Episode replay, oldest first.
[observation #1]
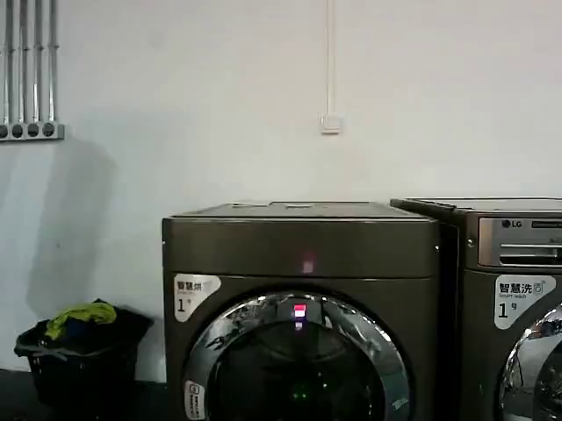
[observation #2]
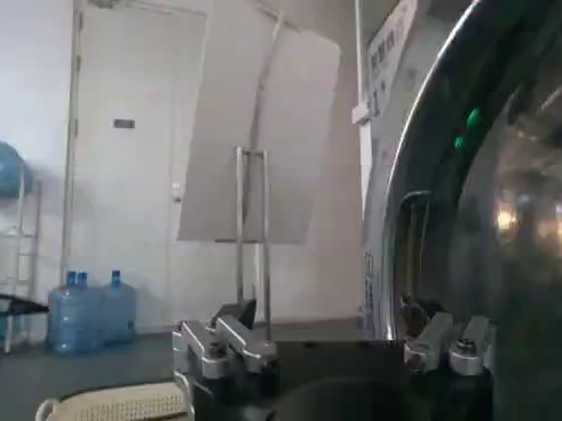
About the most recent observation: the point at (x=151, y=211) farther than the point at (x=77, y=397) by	2.23 m
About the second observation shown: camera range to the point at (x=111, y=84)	3.26 m
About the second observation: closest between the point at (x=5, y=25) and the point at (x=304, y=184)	The point at (x=304, y=184)
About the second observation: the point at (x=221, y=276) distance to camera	3.33 m
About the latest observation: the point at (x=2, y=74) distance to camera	3.03 m
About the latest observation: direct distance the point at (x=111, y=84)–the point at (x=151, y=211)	1.10 m
